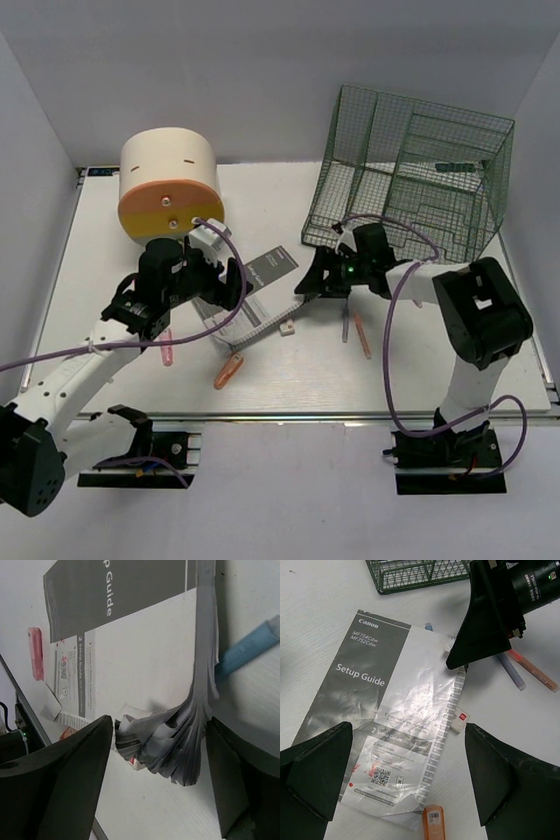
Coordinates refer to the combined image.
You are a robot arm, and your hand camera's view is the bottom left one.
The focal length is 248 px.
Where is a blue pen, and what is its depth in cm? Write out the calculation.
Pixel: (252, 648)
Endpoints: (242, 638), (256, 657)
Apparent span = √((256 − 242)² + (657 − 638)²) = 24 px
Real span ≈ 1.3 cm
Depth = focal length × real span / apparent span = 248 × 1.3 / 24 = 13.4 cm
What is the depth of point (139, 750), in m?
0.131
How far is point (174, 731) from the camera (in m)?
0.117
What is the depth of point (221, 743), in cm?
10.1
